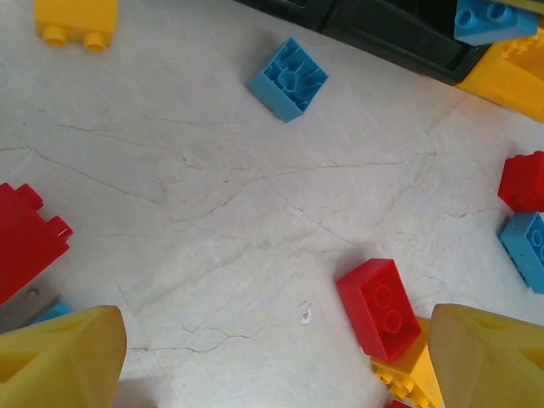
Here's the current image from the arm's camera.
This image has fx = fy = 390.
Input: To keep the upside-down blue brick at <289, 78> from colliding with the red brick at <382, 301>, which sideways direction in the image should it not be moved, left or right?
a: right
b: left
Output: a: right
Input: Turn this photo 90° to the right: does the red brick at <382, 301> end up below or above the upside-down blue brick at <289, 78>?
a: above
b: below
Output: b: below
